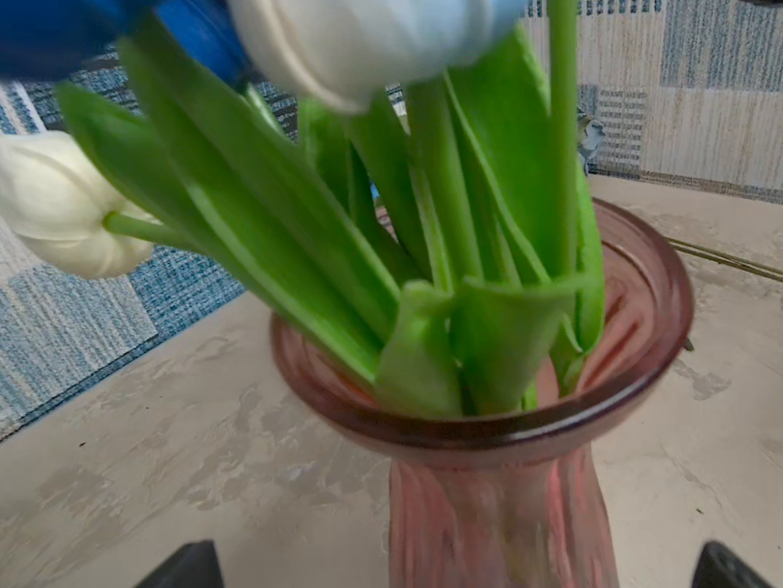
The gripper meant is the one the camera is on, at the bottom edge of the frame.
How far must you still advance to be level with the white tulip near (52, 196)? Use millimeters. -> 57 mm
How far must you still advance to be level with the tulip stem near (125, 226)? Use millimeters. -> 64 mm
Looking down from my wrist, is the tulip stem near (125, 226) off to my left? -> yes
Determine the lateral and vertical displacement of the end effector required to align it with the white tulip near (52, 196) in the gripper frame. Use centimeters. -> 9.6 cm left, 5.3 cm up
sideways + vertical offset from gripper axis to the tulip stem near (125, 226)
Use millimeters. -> 85 mm left, 43 mm up
